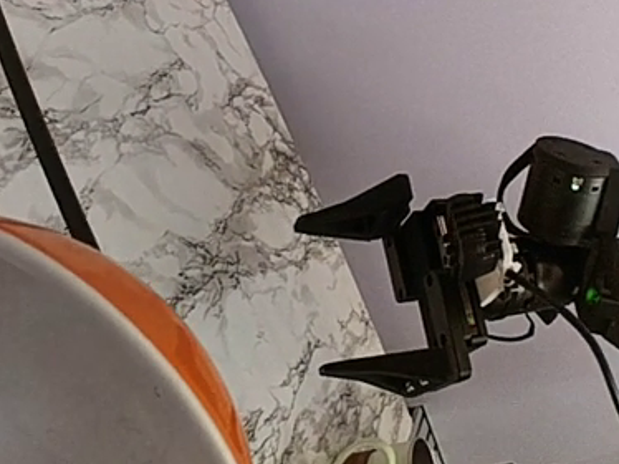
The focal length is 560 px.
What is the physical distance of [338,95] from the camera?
2.297 feet

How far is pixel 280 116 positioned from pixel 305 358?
30.6cm

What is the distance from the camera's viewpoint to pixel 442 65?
0.65m

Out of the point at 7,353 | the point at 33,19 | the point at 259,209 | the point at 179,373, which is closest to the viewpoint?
the point at 179,373

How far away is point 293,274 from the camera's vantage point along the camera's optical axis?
57.2cm

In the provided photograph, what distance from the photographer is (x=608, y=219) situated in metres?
0.37

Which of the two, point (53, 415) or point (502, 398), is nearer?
point (53, 415)

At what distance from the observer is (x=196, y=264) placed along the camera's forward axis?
1.430 feet

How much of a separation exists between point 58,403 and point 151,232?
11.09 inches

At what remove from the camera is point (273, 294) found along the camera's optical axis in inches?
20.71

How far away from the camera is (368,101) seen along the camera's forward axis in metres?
0.69

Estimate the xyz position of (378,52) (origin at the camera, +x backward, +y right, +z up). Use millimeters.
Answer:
(-670, 88, 222)

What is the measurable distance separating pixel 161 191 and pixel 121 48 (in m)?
0.13

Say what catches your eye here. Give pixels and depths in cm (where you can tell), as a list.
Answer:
- black wire dish rack [10, 62]
- bowl [0, 423]: 12.6 cm

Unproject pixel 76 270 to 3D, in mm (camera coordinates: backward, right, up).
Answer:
(-77, -34, -6)

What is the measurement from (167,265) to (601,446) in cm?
66.1

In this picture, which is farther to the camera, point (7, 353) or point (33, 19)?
point (33, 19)

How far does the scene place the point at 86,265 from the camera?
0.08 metres
